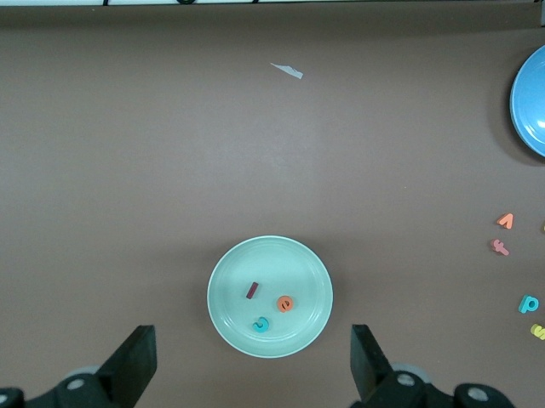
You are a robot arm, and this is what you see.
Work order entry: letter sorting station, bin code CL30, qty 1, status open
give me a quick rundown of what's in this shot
A mint-green plate with a few small colorful pieces on it sits on a grey-brown surface between two black gripper fingers, with more small letter-like pieces and part of a blue dish off to the right.

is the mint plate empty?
No, small pieces on it.

distance from camera to the surface at [51, 149]? In cm, please. Roughly is fine.
The surface at [51, 149] sits about 52 cm away.

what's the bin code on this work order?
The bin code is CL30.

How distant is the surface at [161, 232] from the surface at [371, 258]? In cm, please. Roughly is fine.
Around 35 cm.

Work out how far the point at [297, 264] is from the camera's viewpoint. In cm, please. Roughly is fine.
The camera is 53 cm from the point at [297, 264].

Give the 3D distance separating the surface at [329, 312] and the point at [297, 264]. In cm, please. Roughly is fine.
About 9 cm, straight-line.

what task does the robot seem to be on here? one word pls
Sorting

